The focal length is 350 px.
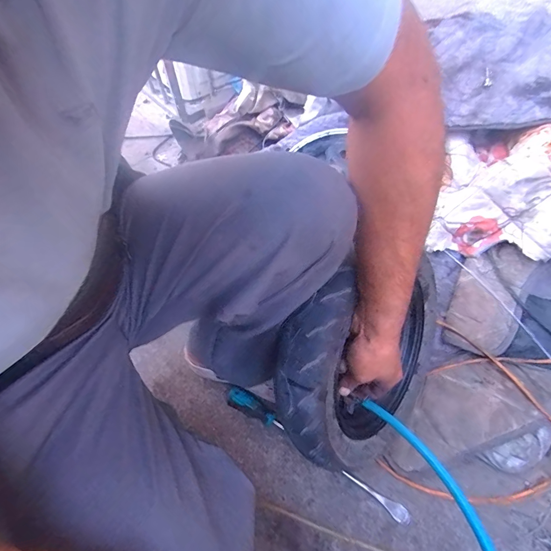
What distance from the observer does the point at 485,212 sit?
0.691 m

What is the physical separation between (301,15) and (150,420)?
39.5 cm

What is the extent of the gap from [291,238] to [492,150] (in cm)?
70.1

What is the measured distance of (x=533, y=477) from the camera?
1.897 ft

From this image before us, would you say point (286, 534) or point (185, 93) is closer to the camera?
point (286, 534)

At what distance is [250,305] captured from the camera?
13.46 inches

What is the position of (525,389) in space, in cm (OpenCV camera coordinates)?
(45.3, 20.7, 61.7)

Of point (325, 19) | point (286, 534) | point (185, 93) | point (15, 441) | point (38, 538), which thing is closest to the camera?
point (325, 19)

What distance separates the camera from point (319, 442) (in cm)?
42.8

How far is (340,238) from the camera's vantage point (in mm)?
333

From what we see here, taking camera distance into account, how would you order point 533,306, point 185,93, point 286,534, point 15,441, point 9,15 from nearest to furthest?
point 9,15 < point 15,441 < point 286,534 < point 533,306 < point 185,93

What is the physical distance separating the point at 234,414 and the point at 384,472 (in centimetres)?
29.3

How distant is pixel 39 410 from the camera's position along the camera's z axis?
0.322 m

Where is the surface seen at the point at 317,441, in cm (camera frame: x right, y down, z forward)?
(5.3, 20.7, 42.8)

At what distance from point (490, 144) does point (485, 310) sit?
377 millimetres

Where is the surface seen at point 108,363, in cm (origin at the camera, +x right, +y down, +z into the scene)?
(-20.1, 10.6, 41.8)

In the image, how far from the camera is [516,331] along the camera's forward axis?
648mm

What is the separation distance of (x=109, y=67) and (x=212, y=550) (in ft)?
1.261

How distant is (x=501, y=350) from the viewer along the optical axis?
645 millimetres

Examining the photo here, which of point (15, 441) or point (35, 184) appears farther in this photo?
point (15, 441)

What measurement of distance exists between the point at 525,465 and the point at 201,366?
0.599 meters

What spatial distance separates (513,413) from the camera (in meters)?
0.603

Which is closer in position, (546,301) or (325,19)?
(325,19)
